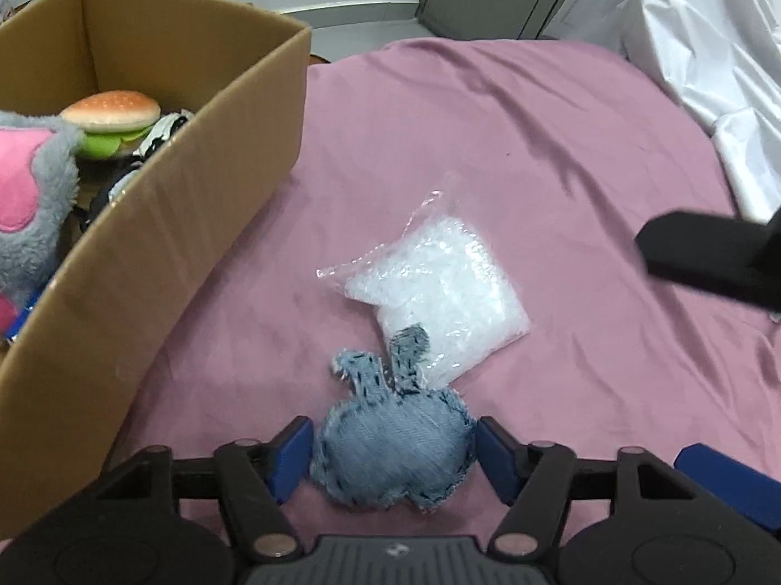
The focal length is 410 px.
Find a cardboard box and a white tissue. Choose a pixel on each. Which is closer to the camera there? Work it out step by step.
Cardboard box: pixel (220, 156), depth ≈ 11.2 cm
White tissue: pixel (438, 278), depth ≈ 16.1 cm
Comparison: 11.2 < 16.1
Closer to the camera: cardboard box
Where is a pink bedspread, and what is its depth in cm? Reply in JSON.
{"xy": [564, 146], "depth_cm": 24.0}
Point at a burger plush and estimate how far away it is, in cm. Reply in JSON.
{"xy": [115, 121], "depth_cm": 13.2}
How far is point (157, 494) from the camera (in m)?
0.068
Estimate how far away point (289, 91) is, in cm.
12.9
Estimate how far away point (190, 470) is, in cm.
8.6
